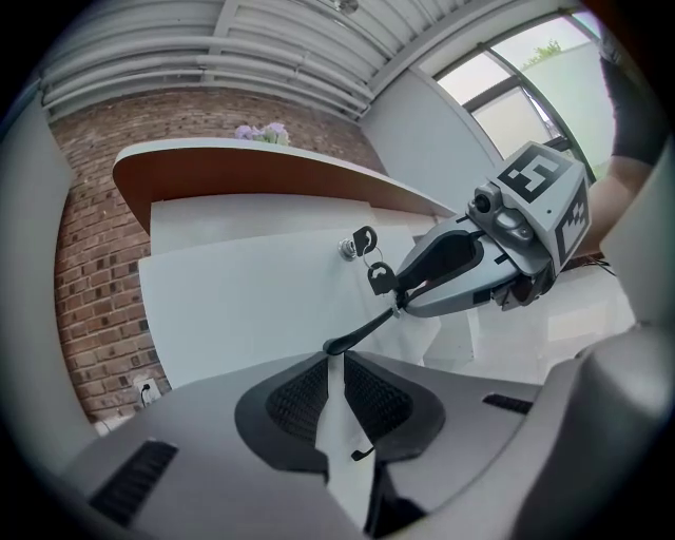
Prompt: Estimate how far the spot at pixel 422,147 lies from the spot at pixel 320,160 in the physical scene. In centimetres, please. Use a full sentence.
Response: The segment joining the spot at pixel 320,160 and the spot at pixel 422,147 has a length of 202.6 centimeters.

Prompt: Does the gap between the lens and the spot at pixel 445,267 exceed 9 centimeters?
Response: Yes

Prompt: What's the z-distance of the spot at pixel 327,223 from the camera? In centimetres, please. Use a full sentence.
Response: The distance between the camera and the spot at pixel 327,223 comes out to 22.0 centimeters.

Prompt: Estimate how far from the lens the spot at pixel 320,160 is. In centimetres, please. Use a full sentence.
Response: The spot at pixel 320,160 is at a depth of 15.4 centimeters.

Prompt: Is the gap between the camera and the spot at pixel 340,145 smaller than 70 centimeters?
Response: No

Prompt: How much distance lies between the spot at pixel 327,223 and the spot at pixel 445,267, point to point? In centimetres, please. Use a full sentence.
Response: The distance of the spot at pixel 327,223 from the spot at pixel 445,267 is about 16.3 centimeters.

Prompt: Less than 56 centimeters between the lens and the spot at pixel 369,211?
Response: Yes

